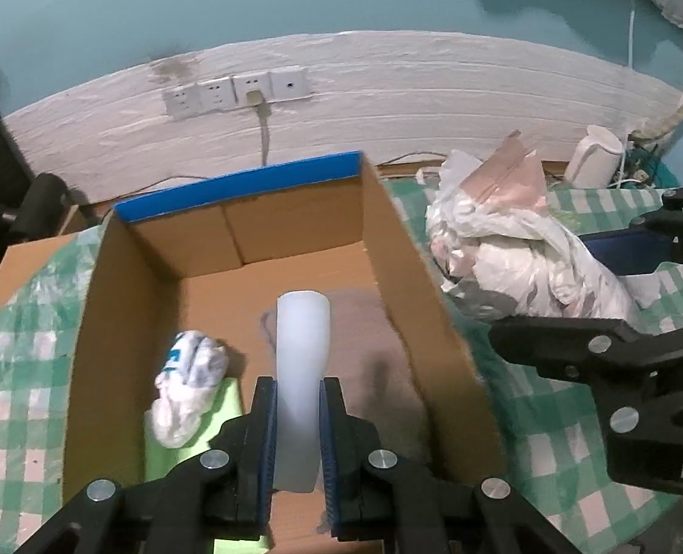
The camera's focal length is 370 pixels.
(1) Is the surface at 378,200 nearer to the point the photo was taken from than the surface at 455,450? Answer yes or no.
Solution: No
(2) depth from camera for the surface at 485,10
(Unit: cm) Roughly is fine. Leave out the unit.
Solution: 64
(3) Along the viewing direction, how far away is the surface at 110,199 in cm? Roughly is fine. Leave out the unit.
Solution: 94
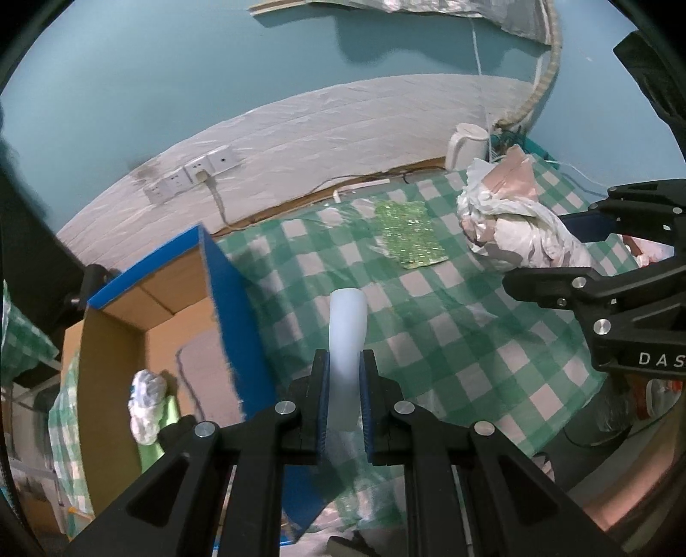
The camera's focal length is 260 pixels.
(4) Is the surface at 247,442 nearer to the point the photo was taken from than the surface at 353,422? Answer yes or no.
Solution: Yes
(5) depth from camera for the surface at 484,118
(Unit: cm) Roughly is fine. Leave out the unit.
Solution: 81
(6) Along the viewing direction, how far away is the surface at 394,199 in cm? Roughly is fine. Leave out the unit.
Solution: 37
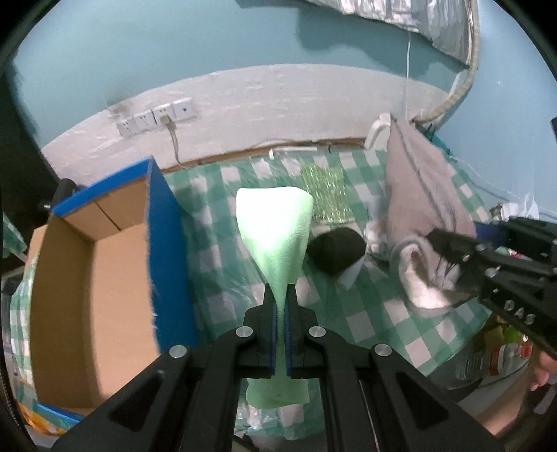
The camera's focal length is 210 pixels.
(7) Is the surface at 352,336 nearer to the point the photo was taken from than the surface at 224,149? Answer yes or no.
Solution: Yes
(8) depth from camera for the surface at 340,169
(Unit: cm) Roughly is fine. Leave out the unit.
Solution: 36
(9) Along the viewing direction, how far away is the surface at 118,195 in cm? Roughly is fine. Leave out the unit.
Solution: 25
